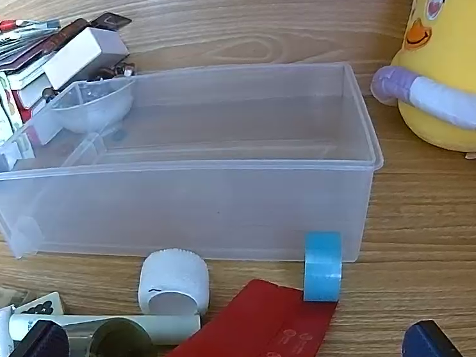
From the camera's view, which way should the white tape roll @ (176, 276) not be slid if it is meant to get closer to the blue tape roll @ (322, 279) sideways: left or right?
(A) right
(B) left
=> (B)
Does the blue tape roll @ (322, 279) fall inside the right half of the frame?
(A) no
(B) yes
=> (B)
